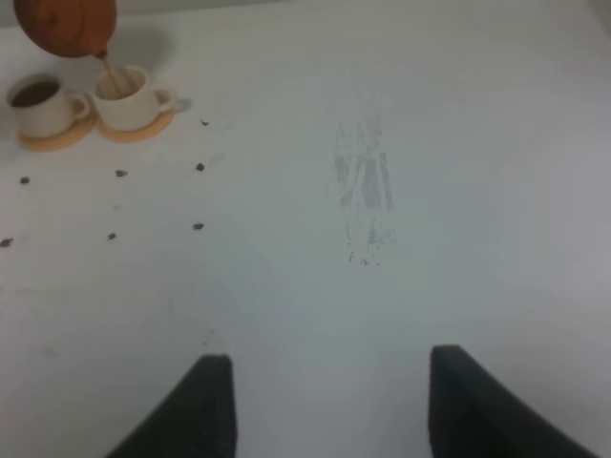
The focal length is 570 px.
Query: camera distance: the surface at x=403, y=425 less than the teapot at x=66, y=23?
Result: Yes.
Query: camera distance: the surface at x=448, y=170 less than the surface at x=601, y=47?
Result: Yes.
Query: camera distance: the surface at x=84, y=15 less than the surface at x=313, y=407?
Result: No.
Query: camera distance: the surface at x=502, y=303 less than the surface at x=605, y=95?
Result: Yes.
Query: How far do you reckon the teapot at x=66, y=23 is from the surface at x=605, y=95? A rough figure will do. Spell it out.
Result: Four hundred seventy-three millimetres.
